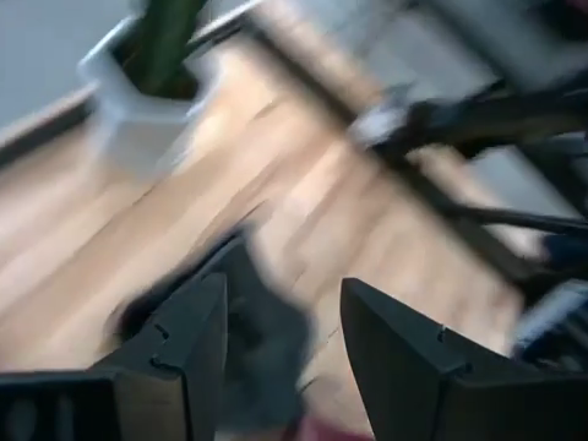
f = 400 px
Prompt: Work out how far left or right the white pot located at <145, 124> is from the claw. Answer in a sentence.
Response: The side offset from the fingertips to the white pot located at <145, 124> works out to 0.132 meters left.

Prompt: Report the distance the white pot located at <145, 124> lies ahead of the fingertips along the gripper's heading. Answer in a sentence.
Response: The forward distance from the fingertips along the approach axis to the white pot located at <145, 124> is 0.357 meters.

